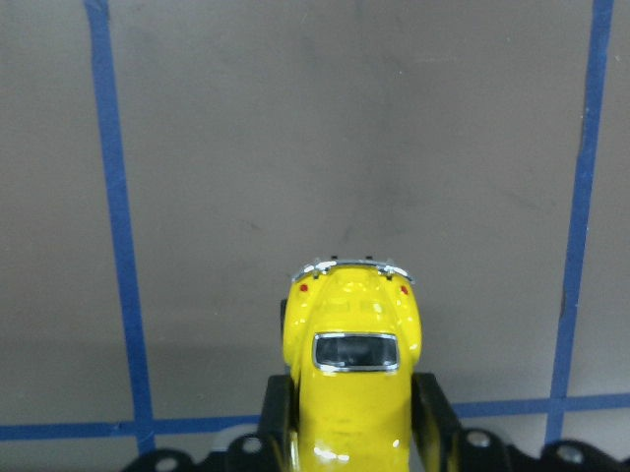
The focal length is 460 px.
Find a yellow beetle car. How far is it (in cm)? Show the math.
Pixel: (350, 317)
Edges: (288, 365), (413, 365)
Apparent size = 413 − 288 = 125 px
Real size ≈ 4.3 cm
Depth = focal length × real size ÷ apparent size = 460 × 4.3 ÷ 125 = 15.8 cm
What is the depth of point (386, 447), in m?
0.14
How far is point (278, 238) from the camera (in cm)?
23.7
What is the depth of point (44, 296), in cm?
23.7
